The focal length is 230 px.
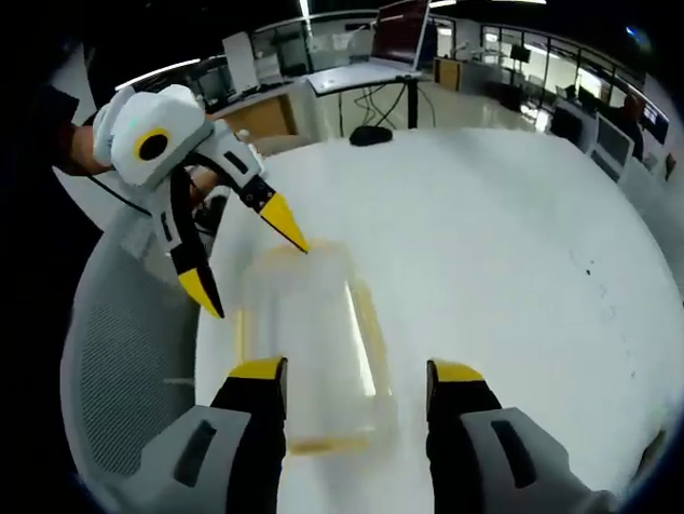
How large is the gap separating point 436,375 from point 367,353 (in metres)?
0.14

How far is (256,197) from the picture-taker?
0.16 meters

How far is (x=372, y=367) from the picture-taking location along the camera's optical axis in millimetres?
202

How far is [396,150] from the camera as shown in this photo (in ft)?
1.44

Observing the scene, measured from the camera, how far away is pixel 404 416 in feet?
0.55

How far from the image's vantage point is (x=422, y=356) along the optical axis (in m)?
0.20

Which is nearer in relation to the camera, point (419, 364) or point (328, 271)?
point (419, 364)

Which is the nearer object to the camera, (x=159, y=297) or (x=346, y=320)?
(x=346, y=320)

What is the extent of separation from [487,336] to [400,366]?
0.324 ft

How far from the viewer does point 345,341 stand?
0.22 metres

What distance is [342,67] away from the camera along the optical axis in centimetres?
59.3

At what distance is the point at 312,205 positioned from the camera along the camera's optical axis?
36.1 cm

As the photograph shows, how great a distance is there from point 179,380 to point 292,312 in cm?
20.7

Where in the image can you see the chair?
(122, 366)

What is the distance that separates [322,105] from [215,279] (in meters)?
2.15

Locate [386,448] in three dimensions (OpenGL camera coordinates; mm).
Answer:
(38, -174, -150)

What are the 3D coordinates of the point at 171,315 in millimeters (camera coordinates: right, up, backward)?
(-278, -93, -284)

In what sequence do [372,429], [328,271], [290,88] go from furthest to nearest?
[290,88], [328,271], [372,429]
